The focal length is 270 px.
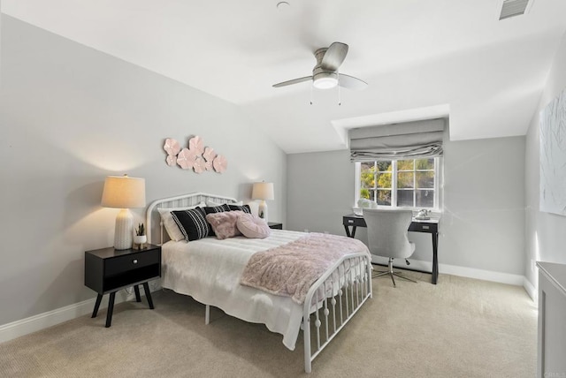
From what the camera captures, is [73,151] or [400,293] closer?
[73,151]

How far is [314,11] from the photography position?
2080 mm

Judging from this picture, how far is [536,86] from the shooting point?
2861 mm

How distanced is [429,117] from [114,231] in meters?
4.36

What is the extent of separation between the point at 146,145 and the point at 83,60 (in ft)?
3.16

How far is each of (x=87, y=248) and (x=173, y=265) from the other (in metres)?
0.82

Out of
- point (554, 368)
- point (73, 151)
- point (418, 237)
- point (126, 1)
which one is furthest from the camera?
point (418, 237)

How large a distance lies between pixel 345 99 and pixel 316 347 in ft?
9.95

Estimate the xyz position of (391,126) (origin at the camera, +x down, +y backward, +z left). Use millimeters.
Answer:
(-1007, -4398, -1750)

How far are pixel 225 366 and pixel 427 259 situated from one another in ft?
11.2

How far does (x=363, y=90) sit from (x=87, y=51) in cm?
306

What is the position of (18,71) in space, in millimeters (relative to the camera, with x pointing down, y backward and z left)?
(-971, -2256, 2195)

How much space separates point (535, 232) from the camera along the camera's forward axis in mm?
3072

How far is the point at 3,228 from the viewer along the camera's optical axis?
2189 mm

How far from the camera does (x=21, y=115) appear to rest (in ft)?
7.47

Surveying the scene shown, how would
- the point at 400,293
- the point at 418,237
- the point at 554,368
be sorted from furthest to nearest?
the point at 418,237 > the point at 400,293 > the point at 554,368

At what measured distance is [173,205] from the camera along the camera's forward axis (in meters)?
3.41

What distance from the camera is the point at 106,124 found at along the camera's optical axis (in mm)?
2791

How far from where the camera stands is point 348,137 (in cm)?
487

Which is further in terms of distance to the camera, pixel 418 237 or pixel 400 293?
pixel 418 237

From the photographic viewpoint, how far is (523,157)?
3.55m

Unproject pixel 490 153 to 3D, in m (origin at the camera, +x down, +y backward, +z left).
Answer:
(-0.49, -3.74, -2.85)

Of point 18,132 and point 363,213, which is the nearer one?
point 18,132
